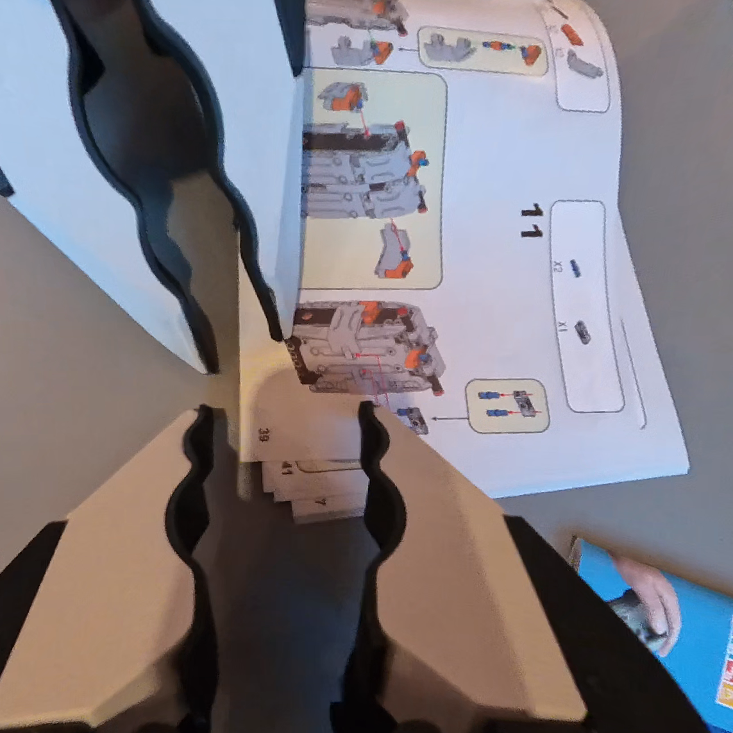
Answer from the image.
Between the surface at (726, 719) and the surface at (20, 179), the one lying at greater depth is the surface at (726, 719).
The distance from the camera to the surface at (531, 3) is two hundred seventeen millimetres.
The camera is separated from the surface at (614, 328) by one hundred eighty-seven millimetres.
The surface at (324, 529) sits one hundred forty-five millimetres from the camera.
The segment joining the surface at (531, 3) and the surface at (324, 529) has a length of one hundred ninety-eight millimetres.
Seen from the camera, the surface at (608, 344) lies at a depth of one hundred eighty-five millimetres.
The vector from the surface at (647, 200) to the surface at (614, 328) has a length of fifty-two millimetres.
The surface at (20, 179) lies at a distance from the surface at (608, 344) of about one hundred seventy-two millimetres.
